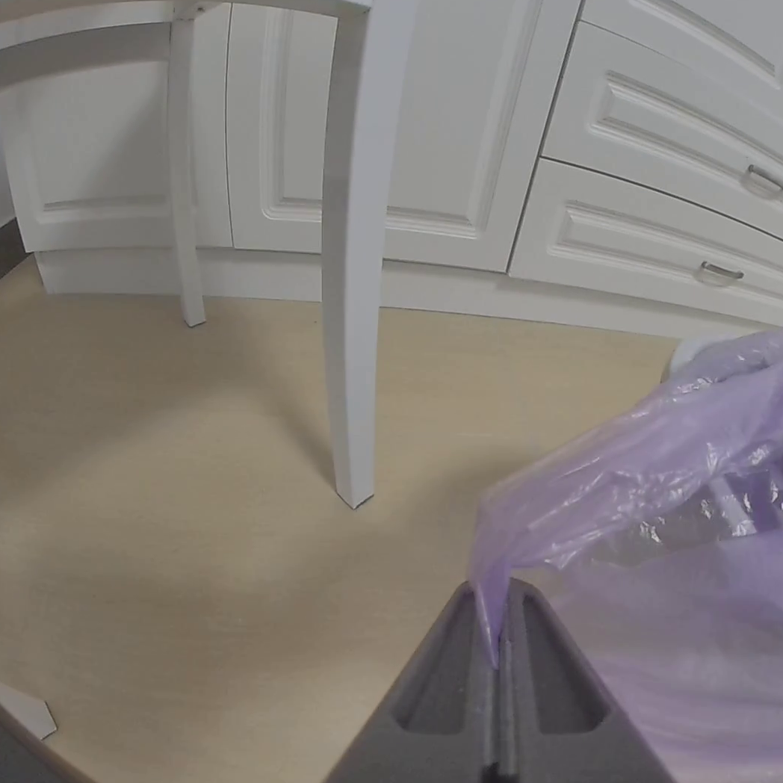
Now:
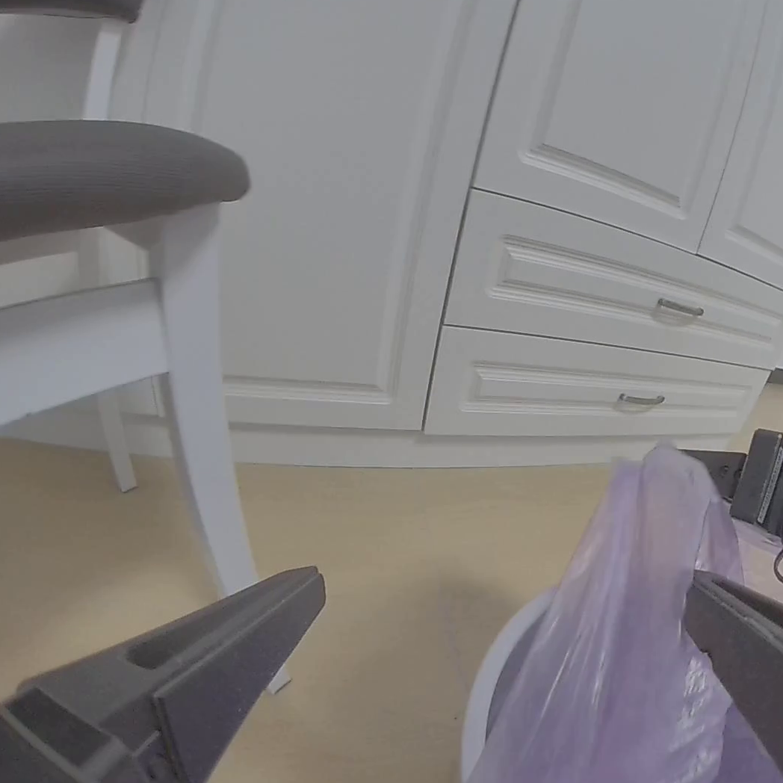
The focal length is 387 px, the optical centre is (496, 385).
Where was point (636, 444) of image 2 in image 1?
[710, 322]
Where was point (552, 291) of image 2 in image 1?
[649, 137]
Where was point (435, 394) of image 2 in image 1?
[525, 233]
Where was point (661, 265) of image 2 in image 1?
[754, 130]
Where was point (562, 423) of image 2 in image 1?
[644, 283]
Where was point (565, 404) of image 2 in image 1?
[649, 262]
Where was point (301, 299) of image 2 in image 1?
[398, 119]
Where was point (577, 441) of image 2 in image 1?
[654, 308]
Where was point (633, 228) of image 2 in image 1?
[731, 87]
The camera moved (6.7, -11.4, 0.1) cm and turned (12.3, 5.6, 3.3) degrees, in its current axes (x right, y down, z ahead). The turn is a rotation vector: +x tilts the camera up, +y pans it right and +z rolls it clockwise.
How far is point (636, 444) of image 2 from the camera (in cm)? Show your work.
In image 1: (710, 322)
Lens distortion: too large to triangulate
Depth ≈ 78.5 cm
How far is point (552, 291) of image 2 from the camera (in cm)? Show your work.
In image 1: (649, 137)
Lens distortion: too large to triangulate
Depth ≈ 54.4 cm
